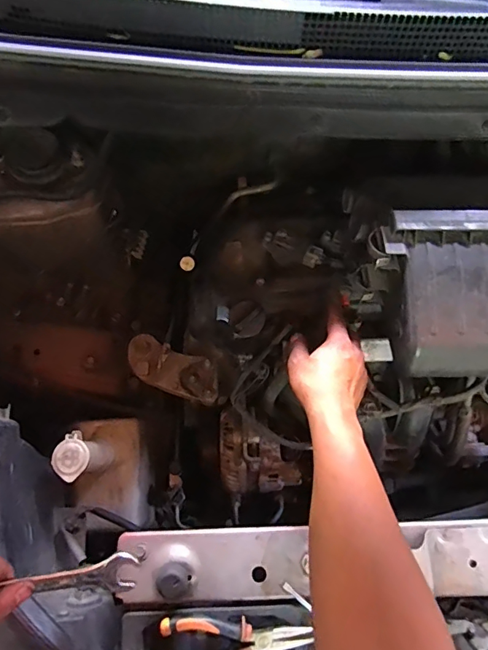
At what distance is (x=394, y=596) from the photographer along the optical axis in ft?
1.023

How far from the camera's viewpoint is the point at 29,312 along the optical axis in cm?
65.8

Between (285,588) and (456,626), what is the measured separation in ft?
0.594

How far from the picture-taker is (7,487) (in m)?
0.484

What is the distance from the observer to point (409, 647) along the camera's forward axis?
11.42 inches

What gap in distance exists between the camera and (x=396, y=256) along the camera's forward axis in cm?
49.1

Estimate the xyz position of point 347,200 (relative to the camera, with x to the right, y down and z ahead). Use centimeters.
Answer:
(14.0, -17.0, 60.6)

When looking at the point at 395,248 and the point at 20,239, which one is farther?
the point at 20,239

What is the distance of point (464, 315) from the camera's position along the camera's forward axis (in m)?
0.477

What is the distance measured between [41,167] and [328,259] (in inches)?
16.21

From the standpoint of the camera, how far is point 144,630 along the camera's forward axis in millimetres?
469

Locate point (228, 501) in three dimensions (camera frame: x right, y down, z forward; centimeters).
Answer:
(-3.0, 33.6, 85.7)

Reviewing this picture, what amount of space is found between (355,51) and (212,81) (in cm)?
15.2

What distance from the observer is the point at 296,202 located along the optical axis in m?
0.833

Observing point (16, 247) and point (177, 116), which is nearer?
point (177, 116)

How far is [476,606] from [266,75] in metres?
0.607

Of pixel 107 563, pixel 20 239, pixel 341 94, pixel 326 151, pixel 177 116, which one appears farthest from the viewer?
pixel 326 151

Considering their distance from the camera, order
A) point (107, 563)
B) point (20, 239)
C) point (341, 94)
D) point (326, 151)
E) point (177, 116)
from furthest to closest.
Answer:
point (326, 151) → point (20, 239) → point (177, 116) → point (341, 94) → point (107, 563)

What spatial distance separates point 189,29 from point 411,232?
32.2cm

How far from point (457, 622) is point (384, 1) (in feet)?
2.136

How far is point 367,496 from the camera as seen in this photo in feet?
1.226

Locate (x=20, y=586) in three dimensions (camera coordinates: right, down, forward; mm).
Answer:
(-185, 216, 370)

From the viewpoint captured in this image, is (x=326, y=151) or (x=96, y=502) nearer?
(x=96, y=502)
